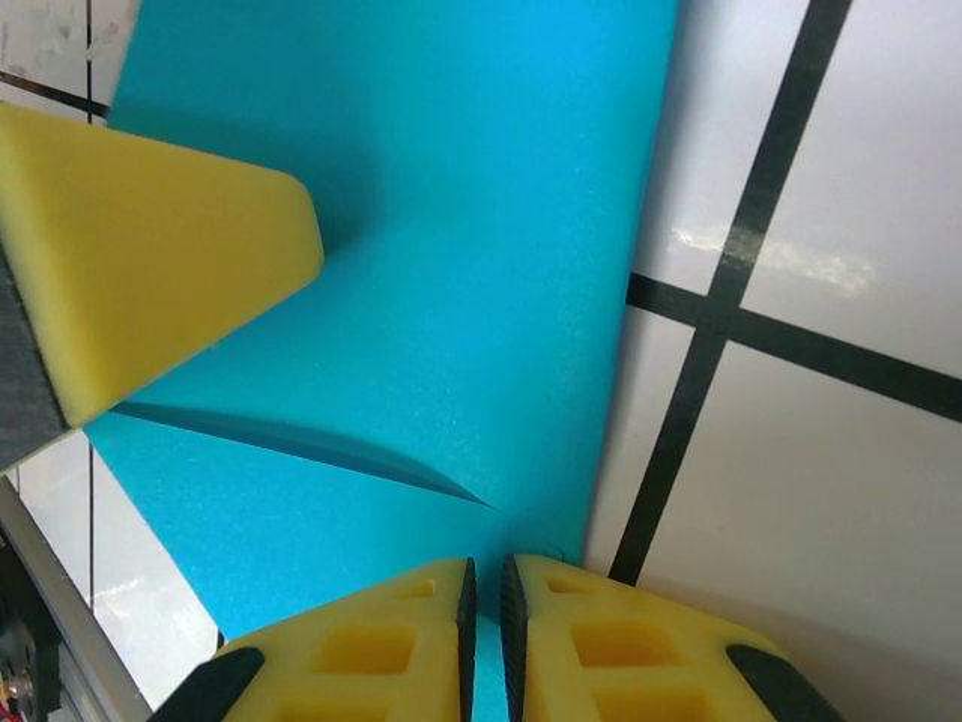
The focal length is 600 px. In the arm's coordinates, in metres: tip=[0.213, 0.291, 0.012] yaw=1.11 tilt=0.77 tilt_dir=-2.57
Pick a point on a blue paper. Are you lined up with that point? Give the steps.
Blue paper: at (466, 142)
Where the gripper would land if it went straight down: (500, 582)
Error right in the picture ~ -0.001 m
Error up in the picture ~ 0.067 m
Picture right, in the arm's axes = (cos(yaw), sin(yaw)) = (cos(1.11), sin(1.11)) = (0.445, 0.896)
Picture up, in the arm's axes = (-sin(yaw), cos(yaw)) = (-0.896, 0.445)
Move = error right * picture right + error up * picture up = -0.001 * (0.445, 0.896) + 0.067 * (-0.896, 0.445) = (-0.060, 0.029) m
Target = tip + move = (0.213, 0.291) + (-0.060, 0.029) = (0.153, 0.320) m
Distance to move = sqrt((-0.060)**2 + 0.029**2) = 0.067 m
Lined up (within 0.02 m)? 0.067 >= 0.02, so no
